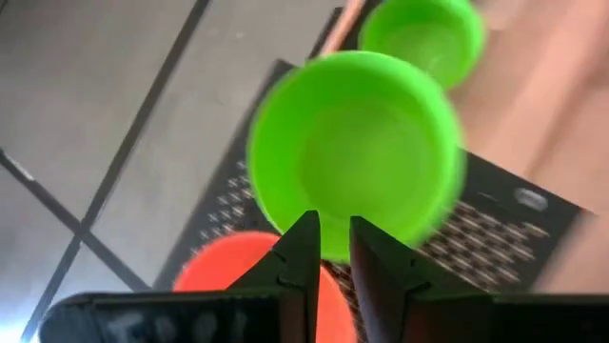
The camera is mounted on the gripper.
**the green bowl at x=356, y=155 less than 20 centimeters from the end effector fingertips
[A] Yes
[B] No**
A

